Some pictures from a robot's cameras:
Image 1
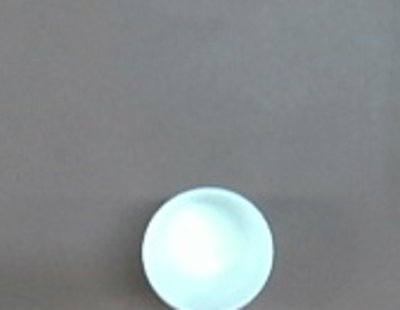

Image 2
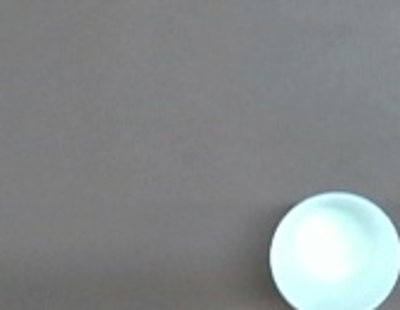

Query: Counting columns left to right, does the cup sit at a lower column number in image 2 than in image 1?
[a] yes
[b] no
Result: [b]
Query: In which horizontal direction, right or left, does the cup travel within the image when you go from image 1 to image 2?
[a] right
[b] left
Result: [a]
